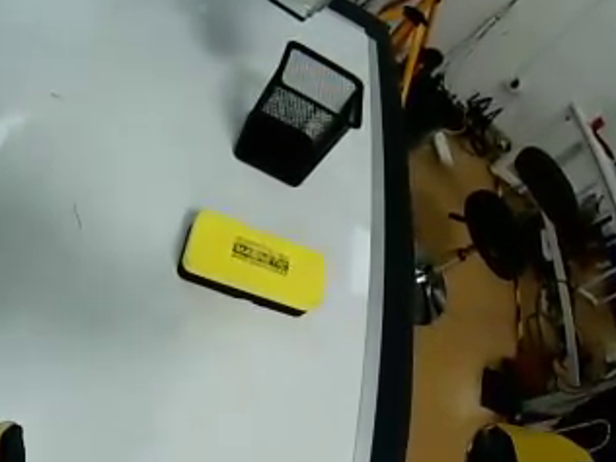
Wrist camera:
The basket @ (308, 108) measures 7.1 centimetres across.
